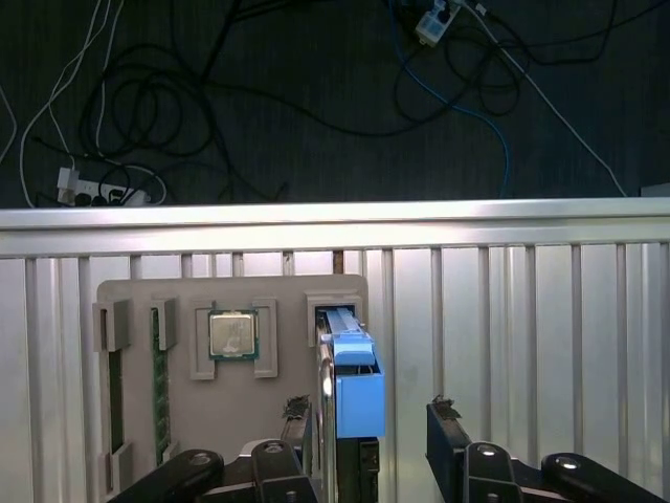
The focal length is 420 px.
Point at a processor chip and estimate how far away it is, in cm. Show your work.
Position in the image: (231, 327)
Edge pixels: (233, 311), (233, 358)
Size in the image = 358 - 311 = 47 px
True size ~ 3.5 cm
Distance = focal length * true size / size in the image = 420 * 3.5 / 47 = 31.3 cm
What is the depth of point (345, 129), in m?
1.15
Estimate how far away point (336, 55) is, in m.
1.14
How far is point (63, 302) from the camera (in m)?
0.32
